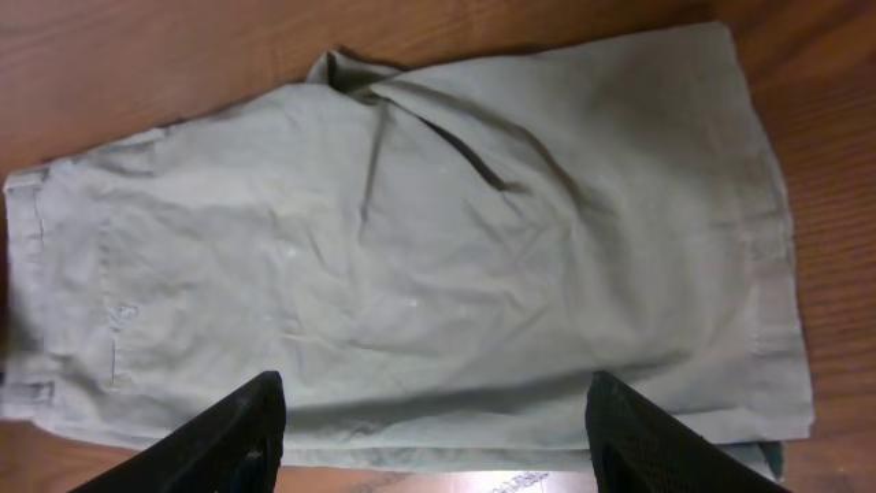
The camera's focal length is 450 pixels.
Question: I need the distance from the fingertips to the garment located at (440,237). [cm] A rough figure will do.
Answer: approximately 17cm

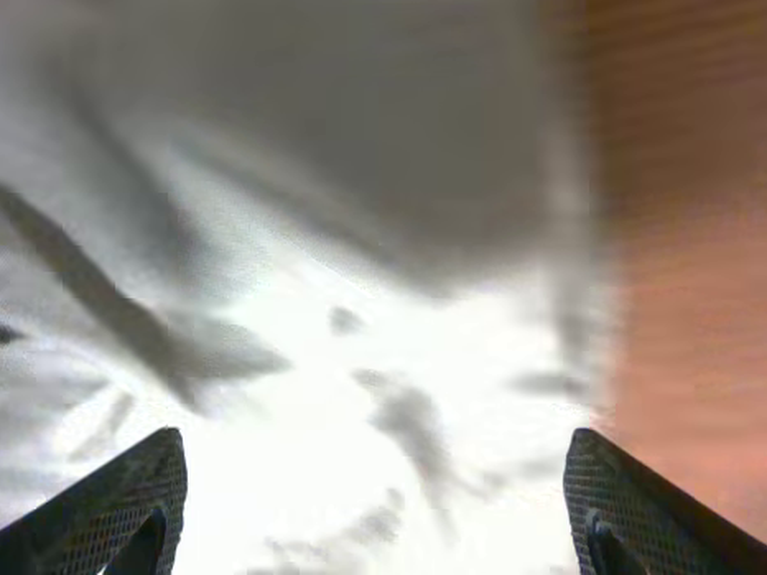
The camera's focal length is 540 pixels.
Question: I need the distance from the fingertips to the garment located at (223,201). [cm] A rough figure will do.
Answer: approximately 6cm

